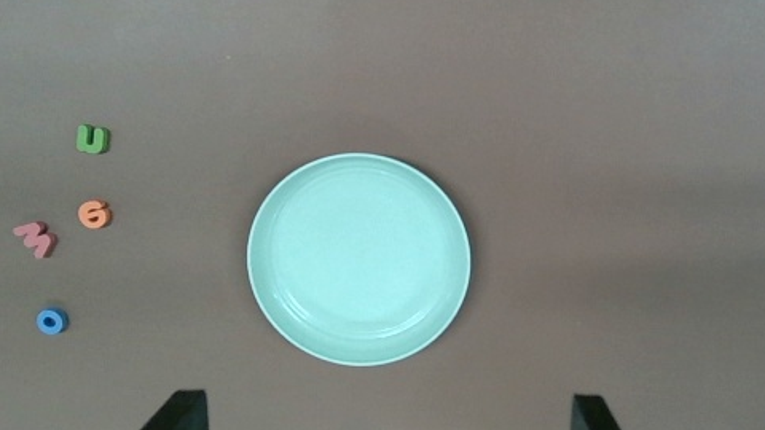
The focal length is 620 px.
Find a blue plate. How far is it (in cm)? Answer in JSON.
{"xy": [359, 249], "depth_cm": 56.8}
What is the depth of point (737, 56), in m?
0.529
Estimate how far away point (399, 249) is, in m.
0.567
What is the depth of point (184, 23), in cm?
53.3
